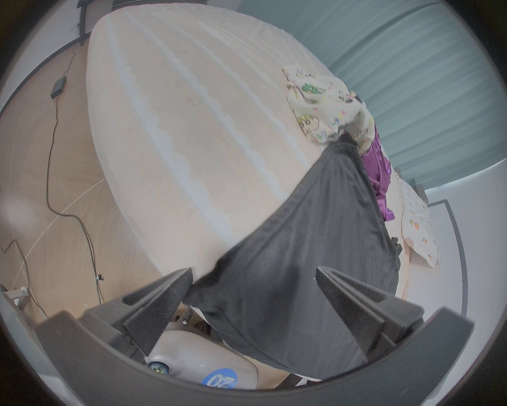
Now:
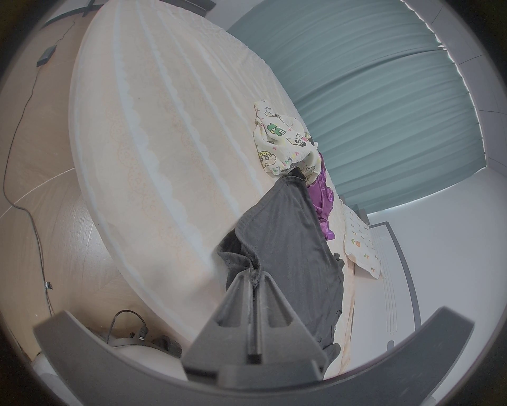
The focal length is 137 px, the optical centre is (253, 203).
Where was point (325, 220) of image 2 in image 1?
[383, 197]
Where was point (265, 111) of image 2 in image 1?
[296, 72]
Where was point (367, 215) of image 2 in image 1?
[425, 191]
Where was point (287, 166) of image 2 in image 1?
[335, 130]
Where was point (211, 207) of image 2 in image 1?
[242, 185]
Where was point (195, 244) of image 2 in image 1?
[221, 231]
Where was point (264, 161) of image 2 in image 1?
[306, 126]
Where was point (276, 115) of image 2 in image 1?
[310, 75]
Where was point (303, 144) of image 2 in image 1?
[350, 101]
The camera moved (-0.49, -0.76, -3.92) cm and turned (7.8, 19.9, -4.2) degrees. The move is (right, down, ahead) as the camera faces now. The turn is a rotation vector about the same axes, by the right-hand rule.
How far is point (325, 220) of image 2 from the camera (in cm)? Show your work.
Match in image 1: (383, 197)
Lens distortion: too large to triangulate
Depth by eye ≈ 45.0 cm
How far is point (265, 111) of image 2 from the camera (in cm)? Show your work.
Match in image 1: (296, 72)
Lens distortion: too large to triangulate
Depth by eye ≈ 34.4 cm
